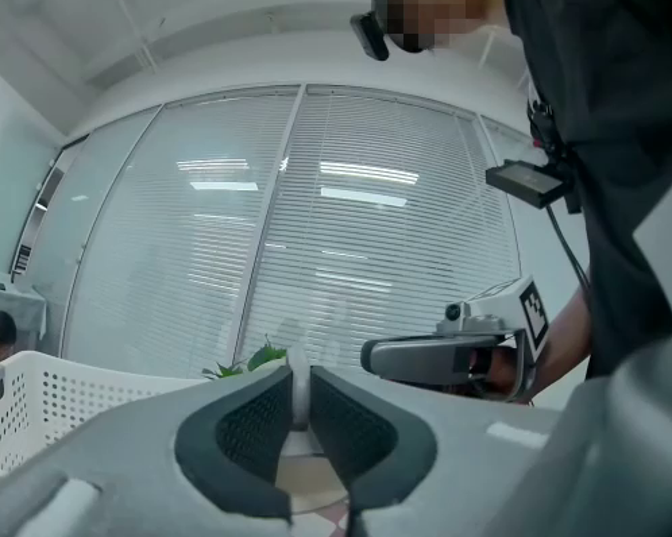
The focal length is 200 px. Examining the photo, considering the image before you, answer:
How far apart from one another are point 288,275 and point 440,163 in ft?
2.775

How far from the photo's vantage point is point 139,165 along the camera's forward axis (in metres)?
0.782

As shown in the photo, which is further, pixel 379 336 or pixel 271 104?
pixel 271 104

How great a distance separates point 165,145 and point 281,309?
1180 mm

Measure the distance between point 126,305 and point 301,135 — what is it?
3.623 ft

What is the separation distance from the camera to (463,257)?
738mm

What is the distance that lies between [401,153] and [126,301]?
4.542ft

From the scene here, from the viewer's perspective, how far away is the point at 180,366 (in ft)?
1.824

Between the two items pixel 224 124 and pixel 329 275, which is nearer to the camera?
pixel 329 275

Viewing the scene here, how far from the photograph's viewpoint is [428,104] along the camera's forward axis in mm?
980

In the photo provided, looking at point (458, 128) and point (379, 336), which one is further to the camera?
point (458, 128)

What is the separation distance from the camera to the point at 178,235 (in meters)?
0.683

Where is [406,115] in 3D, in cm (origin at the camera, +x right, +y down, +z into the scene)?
(40.4, -81.9, 94.5)

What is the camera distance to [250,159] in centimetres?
79.7

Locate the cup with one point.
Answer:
[297, 390]

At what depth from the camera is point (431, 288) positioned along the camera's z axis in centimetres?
69.9

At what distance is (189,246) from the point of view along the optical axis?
0.674 metres

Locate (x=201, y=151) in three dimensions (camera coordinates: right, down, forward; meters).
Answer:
(-0.657, -0.599, 0.810)
